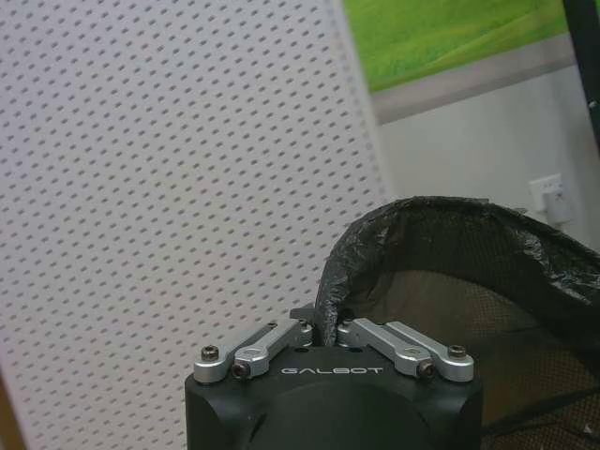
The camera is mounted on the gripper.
Input: Which of the two, point column 419, row 207 or point column 249, row 145, is further from the camera? Reply in plain English.
Output: Point column 249, row 145 is deeper.
Input: Is it more than 60 cm from the camera to point column 97, row 343? Reply YES or NO.
Output: NO.
Input: Say which is more distant from the camera: point column 434, row 16 or point column 258, row 119. Reply in plain English.
Output: Point column 434, row 16 is further away.
Input: Quick check: how far is point column 232, row 99 from point column 97, row 343? Reply in plain English.
Output: They're about 33.9 cm apart.
Input: What's the depth to point column 232, row 99? Reply in plain English.
Output: Looks like 43.7 cm.
Input: How long would a straight line from point column 249, row 145 to point column 434, row 16 be? Reply in plain English.
Output: Estimated: 77.5 cm.
